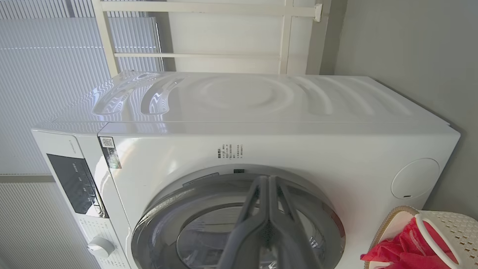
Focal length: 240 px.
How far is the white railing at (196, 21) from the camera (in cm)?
95.0
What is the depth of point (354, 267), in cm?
63.5
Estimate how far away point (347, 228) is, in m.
0.550
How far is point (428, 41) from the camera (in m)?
0.533
